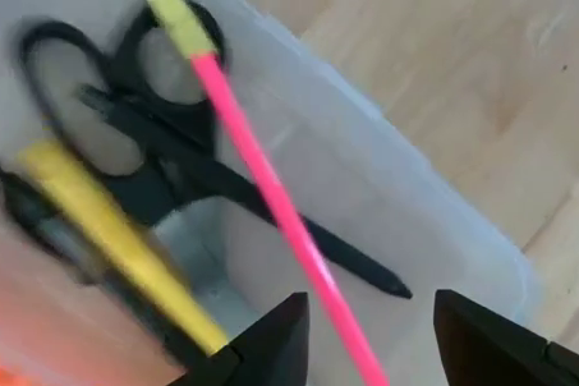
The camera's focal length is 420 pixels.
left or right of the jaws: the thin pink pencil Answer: left
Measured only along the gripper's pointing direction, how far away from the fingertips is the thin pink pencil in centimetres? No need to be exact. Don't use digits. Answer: five centimetres
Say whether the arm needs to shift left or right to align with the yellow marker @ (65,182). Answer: left
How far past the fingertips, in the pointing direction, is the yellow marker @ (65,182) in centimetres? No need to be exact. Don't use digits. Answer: four centimetres
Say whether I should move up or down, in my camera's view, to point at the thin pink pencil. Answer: up
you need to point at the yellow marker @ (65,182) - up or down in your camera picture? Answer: up
